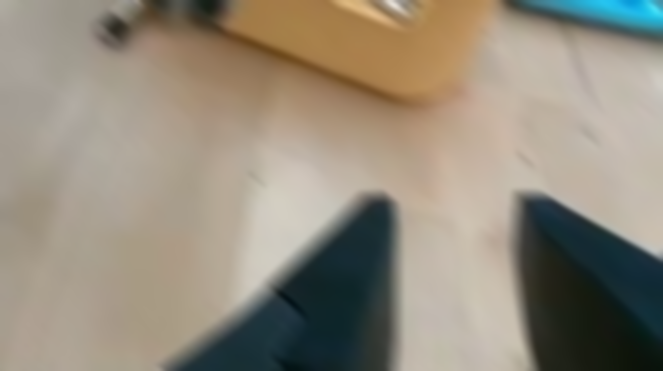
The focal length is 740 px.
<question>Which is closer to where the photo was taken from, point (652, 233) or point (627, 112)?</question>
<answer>point (652, 233)</answer>
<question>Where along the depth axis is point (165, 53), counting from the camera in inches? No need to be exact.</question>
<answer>15</answer>
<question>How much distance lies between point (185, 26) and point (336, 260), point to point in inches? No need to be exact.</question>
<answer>14</answer>
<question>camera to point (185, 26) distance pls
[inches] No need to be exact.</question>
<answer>16</answer>
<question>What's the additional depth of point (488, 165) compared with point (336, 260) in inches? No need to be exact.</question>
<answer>11</answer>
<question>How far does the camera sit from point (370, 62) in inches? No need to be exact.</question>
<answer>14</answer>
